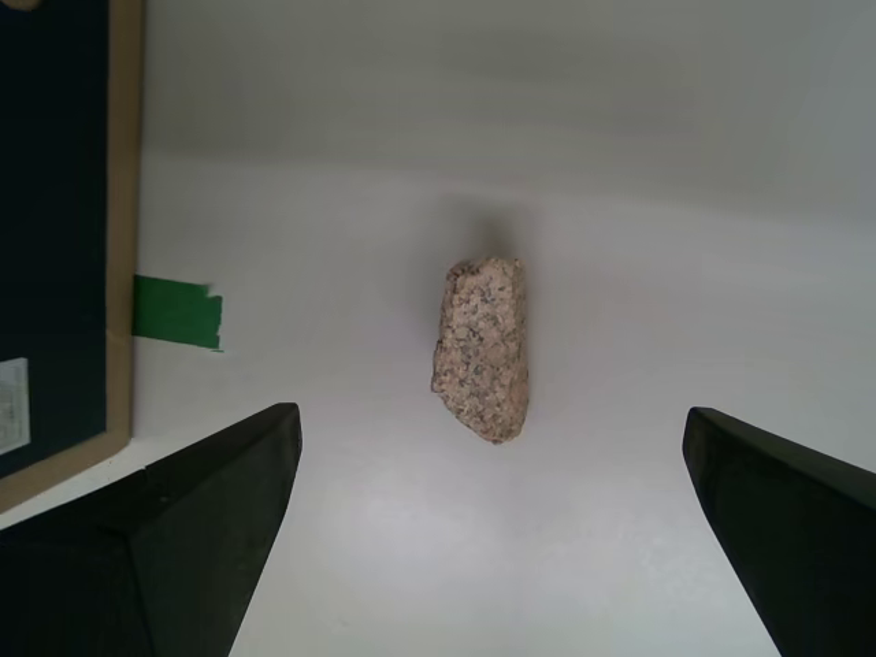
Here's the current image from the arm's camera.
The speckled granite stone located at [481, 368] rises 3.9cm from the table.
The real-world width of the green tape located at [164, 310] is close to 2.6cm.
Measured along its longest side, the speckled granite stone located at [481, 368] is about 5.9cm.
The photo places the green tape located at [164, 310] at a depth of 22.3cm.
